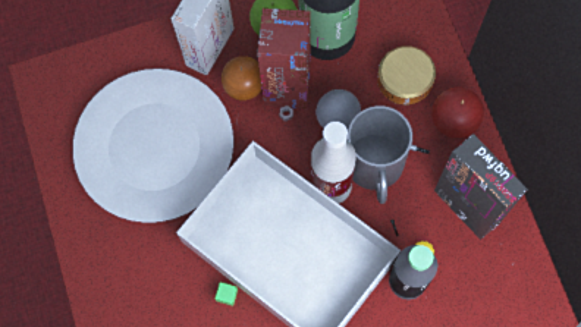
How far into the scene is the mug at pixel x=379, y=145, counting from the camera? Use m. Reply in plain English.
The distance between the camera and the mug at pixel x=379, y=145 comes out to 1.37 meters.
Which of these is closer to the viewer: the bottle at pixel x=333, y=163 or the can at pixel x=407, y=75? Reply in plain English.
Of the bottle at pixel x=333, y=163 and the can at pixel x=407, y=75, nearest the camera position is the bottle.
From this vantage point, how far off is the point at x=264, y=150? Use m. Reply in plain English.
From where the picture was taken, the point at x=264, y=150 is about 1.32 meters away.
Camera-to-box at pixel x=203, y=21 range? Use m. Reply in plain English.
The box at pixel x=203, y=21 sits 1.29 meters from the camera.
